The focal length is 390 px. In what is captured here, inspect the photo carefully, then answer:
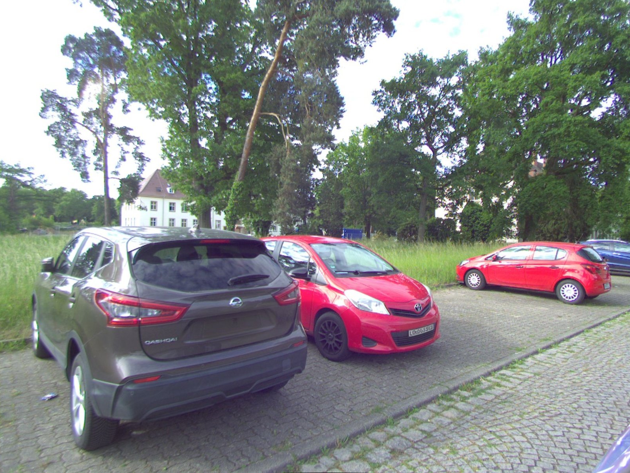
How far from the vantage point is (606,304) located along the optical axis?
9.21 m

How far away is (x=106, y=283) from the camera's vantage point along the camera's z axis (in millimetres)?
2877

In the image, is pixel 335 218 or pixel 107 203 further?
pixel 335 218

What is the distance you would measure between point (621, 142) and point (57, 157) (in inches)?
2051

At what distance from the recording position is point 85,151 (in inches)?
1634

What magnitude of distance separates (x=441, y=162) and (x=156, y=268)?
37.1 meters

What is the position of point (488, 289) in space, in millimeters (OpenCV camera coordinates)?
(5106, 1491, 11351)

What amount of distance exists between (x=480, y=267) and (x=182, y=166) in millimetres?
23858

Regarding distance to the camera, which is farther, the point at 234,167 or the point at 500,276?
the point at 234,167

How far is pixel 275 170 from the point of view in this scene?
27318 millimetres

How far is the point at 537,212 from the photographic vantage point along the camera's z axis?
115ft

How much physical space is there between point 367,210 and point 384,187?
2040cm

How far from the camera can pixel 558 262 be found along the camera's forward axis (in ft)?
31.8

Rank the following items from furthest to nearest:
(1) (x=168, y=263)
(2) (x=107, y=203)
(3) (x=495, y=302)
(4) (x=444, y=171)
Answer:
(2) (x=107, y=203), (4) (x=444, y=171), (3) (x=495, y=302), (1) (x=168, y=263)

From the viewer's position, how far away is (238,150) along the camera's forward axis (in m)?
28.0

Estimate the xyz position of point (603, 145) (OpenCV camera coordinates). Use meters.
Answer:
(24.45, -7.39, 32.31)

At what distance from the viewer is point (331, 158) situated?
181ft

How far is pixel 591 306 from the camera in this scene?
29.3ft

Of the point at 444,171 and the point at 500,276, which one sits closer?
the point at 500,276

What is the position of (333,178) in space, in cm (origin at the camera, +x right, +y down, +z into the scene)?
(273, -800, 5570)

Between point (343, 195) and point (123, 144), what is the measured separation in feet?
94.9

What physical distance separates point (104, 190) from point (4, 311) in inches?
1518

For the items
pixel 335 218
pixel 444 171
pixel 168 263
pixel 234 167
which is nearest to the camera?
pixel 168 263
